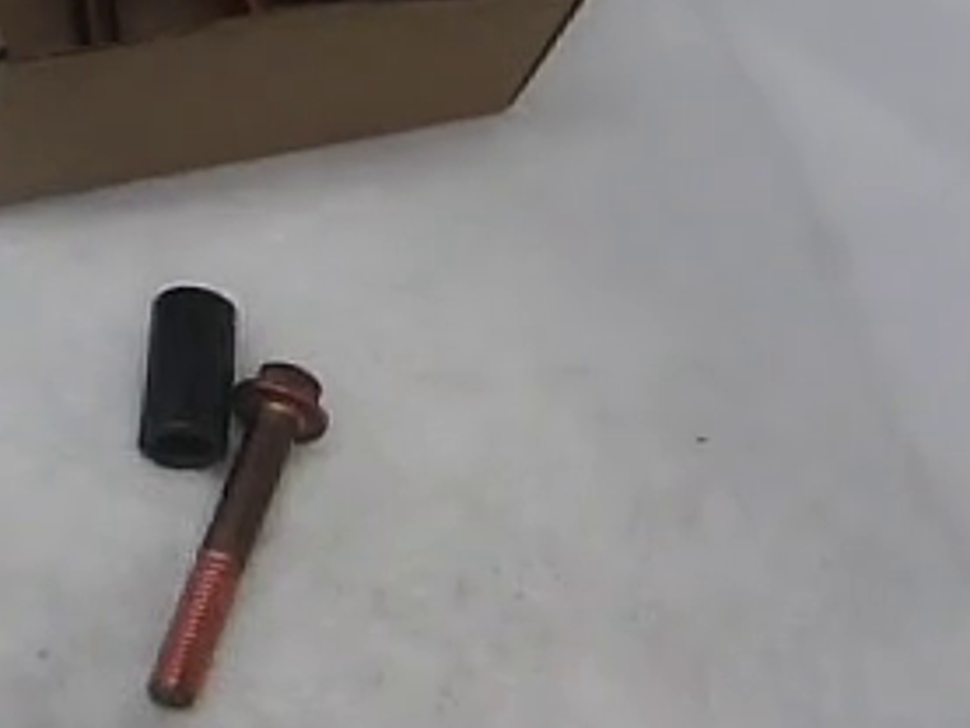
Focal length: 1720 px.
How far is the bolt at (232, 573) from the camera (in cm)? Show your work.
True size ≈ 6.9 cm
Edges: (195, 701), (294, 369)
Size in the image = sqrt((294 - 195)^2 + (701 - 369)^2) = 346 px
Distance = focal length * true size / size in the image = 1720 * 6.9 / 346 = 34.3 cm
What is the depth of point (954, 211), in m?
0.479
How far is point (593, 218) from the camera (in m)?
0.425
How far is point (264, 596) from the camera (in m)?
0.340
